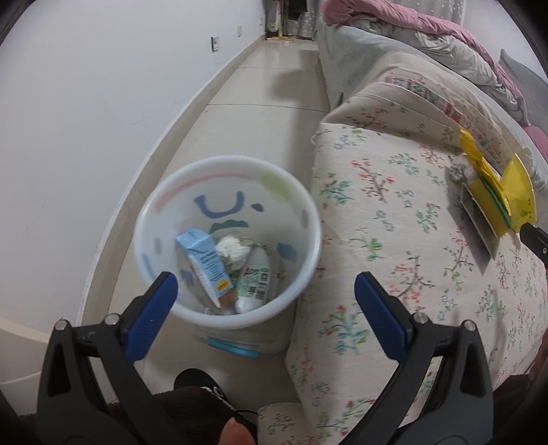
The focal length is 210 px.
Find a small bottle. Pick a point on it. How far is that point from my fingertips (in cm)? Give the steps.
Where the fingertips would meet: pixel (264, 270), depth: about 13.1 cm
Small bottle: pixel (253, 281), depth: about 31.1 cm
Forward = object depth - fingertip depth = 31.1 - 13.1 = 18.0 cm
Right of the fingertips: about -1.7 cm
Down from the fingertips: about 6.7 cm
Straight-line distance = sqrt(forward^2 + right^2 + down^2) = sqrt(18.0^2 + (-1.7)^2 + 6.7^2) = 19.3 cm
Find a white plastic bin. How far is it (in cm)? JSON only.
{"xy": [246, 196], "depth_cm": 29.3}
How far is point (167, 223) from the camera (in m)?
0.242
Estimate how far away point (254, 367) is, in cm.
36.4
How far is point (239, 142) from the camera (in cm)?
72.3
